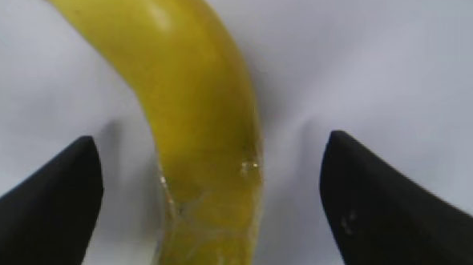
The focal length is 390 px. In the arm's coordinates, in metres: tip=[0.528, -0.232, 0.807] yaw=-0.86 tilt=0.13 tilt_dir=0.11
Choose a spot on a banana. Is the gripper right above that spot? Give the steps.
Banana: pixel (177, 92)
Spot straight below the gripper: (214, 167)
Error right in the picture: about -0.010 m
Error up in the picture: about 0.027 m
Picture right, in the arm's axes = (cos(yaw), sin(yaw)) = (cos(-0.86), sin(-0.86)) = (0.652, -0.758)
Picture up, in the arm's axes = (-sin(yaw), cos(yaw)) = (0.758, 0.652)
Move = error right * picture right + error up * picture up = -0.010 * (0.652, -0.758) + 0.027 * (0.758, 0.652) = (0.014, 0.025) m
New position = tip + move = (0.528, -0.232) + (0.014, 0.025) = (0.542, -0.207) m
Distance to move = sqrt(0.014^2 + 0.025^2) = 0.029 m
Lined up (within 0.02 m)? 0.029 >= 0.02, so no
